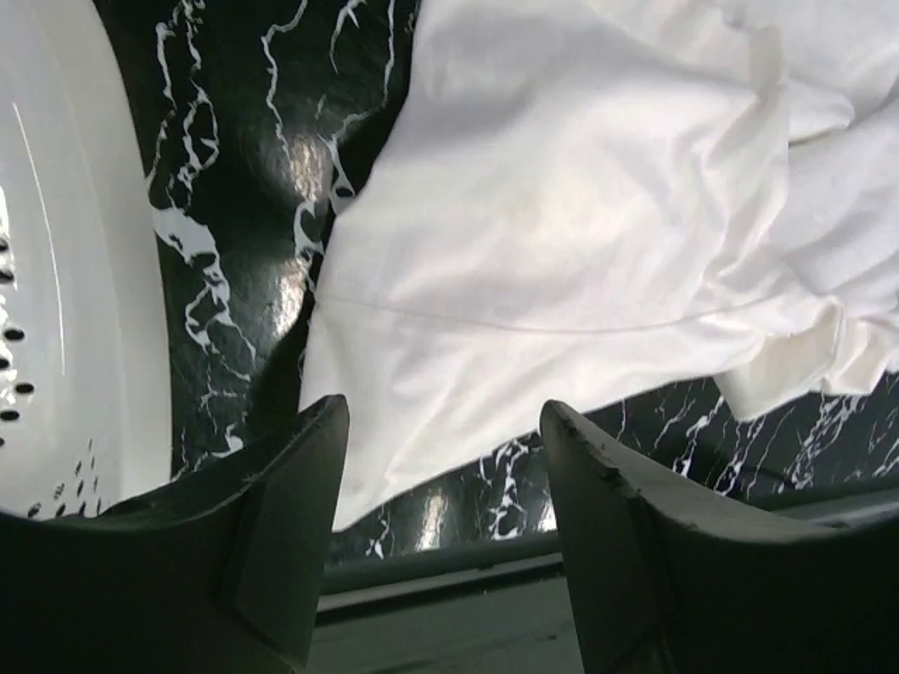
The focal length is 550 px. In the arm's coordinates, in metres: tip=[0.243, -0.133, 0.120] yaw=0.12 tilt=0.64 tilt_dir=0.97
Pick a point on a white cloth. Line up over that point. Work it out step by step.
White cloth: pixel (587, 225)
Going straight down, the gripper lands at: (347, 307)
Offset right in the picture ≈ 0.107 m
Offset up in the picture ≈ 0.030 m
Picture right, in the arm's axes = (cos(yaw), sin(yaw)) = (cos(0.12), sin(0.12)) = (0.993, 0.120)
Picture up, in the arm's axes = (-sin(yaw), cos(yaw)) = (-0.120, 0.993)
Move = offset right · picture right + offset up · picture up = 0.107 · (0.993, 0.120) + 0.030 · (-0.120, 0.993) = (0.103, 0.043) m
New position = tip + move = (0.243, -0.133) + (0.103, 0.043) = (0.346, -0.090) m
Distance to move = √(0.103² + 0.043²) = 0.112 m
Lined up before the move (within 0.02 m)? 0.112 ≥ 0.02, so no
